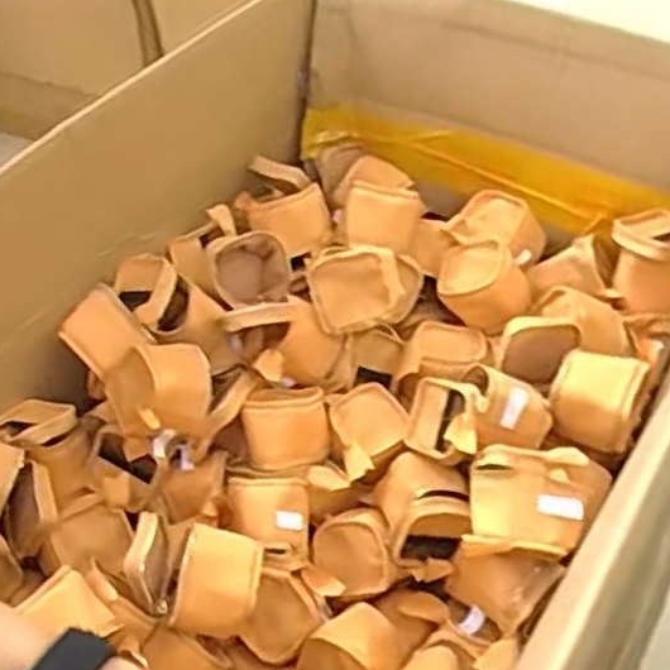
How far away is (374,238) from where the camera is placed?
92.9 centimetres

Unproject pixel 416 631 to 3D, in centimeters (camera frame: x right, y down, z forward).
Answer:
(7.5, 27.0, 77.7)

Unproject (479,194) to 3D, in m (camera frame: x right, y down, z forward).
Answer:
(0.156, -0.151, 1.004)

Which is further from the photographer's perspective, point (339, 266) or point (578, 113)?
point (578, 113)

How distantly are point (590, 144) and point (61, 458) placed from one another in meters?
0.626

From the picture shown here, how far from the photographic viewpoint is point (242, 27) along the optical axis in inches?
36.77

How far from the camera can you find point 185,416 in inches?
30.30

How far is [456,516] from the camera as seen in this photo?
2.444 feet

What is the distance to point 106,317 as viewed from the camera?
82.5 cm

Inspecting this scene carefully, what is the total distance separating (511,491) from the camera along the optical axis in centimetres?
72.4

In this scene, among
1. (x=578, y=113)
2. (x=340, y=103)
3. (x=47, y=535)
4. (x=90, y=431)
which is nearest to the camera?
(x=47, y=535)

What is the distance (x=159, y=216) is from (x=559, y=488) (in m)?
0.473

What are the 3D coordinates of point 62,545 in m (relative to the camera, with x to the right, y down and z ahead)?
(-0.245, 0.188, 0.749)

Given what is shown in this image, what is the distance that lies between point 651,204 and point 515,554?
1.333ft

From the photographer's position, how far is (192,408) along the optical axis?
2.526 ft

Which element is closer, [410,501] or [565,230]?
[410,501]

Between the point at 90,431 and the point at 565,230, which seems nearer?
the point at 90,431

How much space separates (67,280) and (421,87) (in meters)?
0.449

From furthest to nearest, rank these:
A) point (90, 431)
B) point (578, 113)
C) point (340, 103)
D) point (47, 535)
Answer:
point (340, 103) > point (578, 113) > point (90, 431) > point (47, 535)

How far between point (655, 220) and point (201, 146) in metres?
0.467

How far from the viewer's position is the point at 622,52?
896mm

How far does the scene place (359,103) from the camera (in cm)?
105.4

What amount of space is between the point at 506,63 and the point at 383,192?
0.608ft
